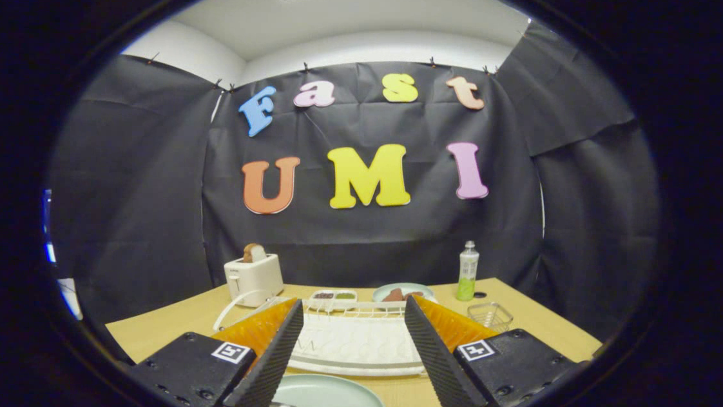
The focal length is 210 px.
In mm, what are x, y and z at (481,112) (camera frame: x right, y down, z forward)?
(674, -599, 911)

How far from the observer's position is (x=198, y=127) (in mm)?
845

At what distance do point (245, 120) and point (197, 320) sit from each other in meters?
1.15

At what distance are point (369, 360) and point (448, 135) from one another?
3.515 ft

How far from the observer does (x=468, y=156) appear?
0.90 meters

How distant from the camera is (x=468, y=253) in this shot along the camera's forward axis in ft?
1.81

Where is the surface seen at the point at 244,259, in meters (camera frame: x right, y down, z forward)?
(-0.382, 0.204, 0.577)

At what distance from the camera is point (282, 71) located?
1.05 metres

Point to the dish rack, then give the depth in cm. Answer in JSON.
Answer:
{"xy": [355, 342], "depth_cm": 34.4}

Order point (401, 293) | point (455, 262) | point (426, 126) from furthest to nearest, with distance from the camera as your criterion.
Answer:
point (426, 126), point (455, 262), point (401, 293)

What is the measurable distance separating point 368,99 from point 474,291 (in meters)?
1.12

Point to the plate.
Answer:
(316,394)

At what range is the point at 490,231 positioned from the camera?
0.84 metres

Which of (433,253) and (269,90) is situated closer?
(433,253)

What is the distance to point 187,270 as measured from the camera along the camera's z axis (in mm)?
717

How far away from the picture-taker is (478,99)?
92.6 cm

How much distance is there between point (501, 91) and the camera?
869mm

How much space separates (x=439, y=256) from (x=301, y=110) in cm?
106.9

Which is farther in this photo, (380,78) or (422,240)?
(380,78)
